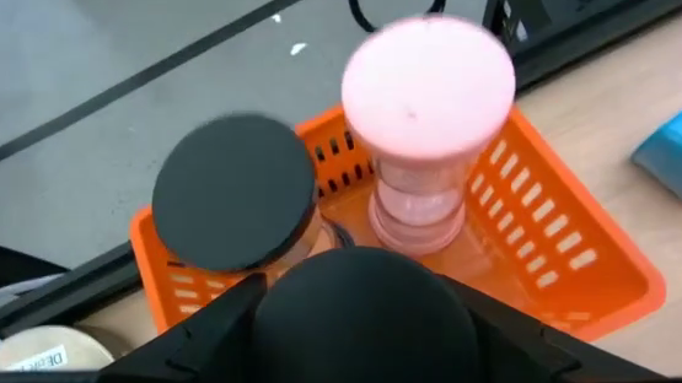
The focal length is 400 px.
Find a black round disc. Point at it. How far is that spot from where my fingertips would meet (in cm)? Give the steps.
Where the fingertips would meet: at (344, 288), depth ≈ 11.0 cm
Black round disc: at (234, 193), depth ≈ 10.0 cm
Forward = object depth - fingertip depth = 10.0 - 11.0 = -1.0 cm
Right of the fingertips ≈ -2.9 cm
Down from the fingertips ≈ -2.5 cm
Total distance = √(forward² + right² + down²) = √((-1.0)² + (-2.9)² + (-2.5)²) = 4.0 cm
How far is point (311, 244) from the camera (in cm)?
11.3
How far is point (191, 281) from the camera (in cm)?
16.3
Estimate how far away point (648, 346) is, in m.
0.156
